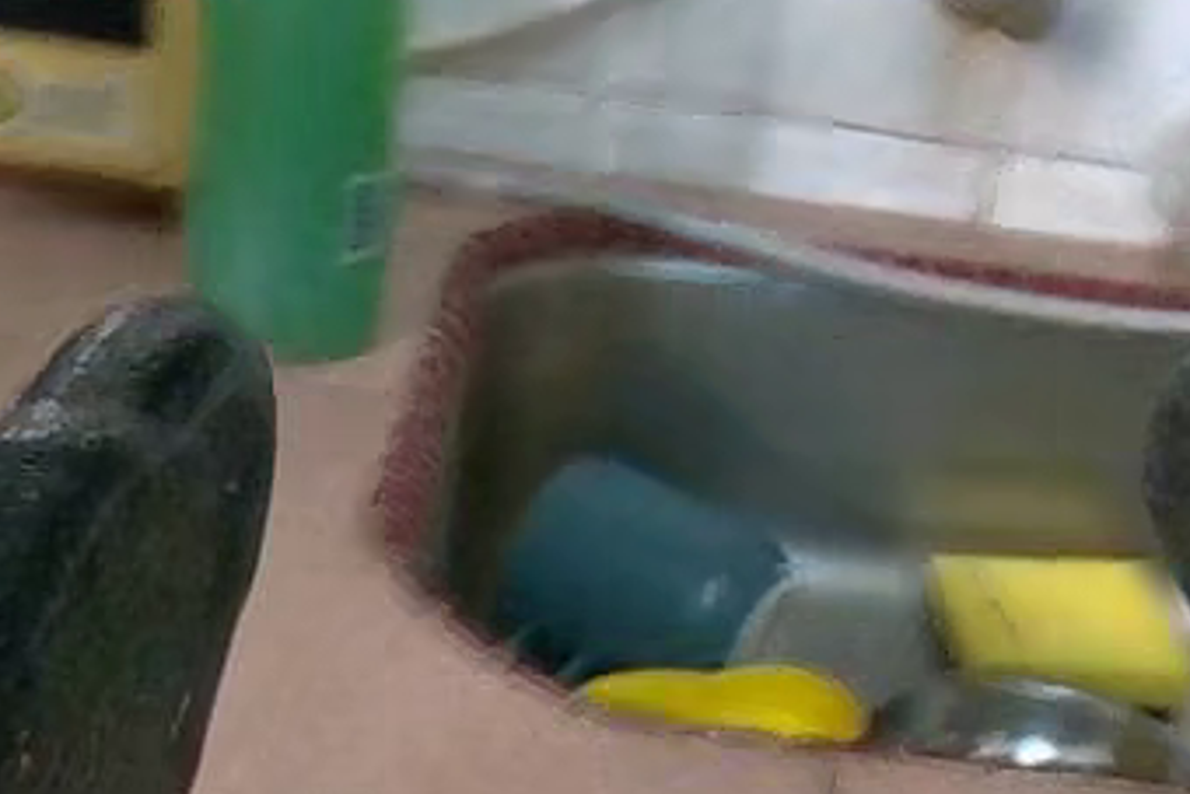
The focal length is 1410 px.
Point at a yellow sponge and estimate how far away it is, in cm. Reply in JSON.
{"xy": [1093, 624], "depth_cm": 58.9}
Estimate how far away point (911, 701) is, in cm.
55.4
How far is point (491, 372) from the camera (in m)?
0.525
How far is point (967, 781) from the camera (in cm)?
27.4
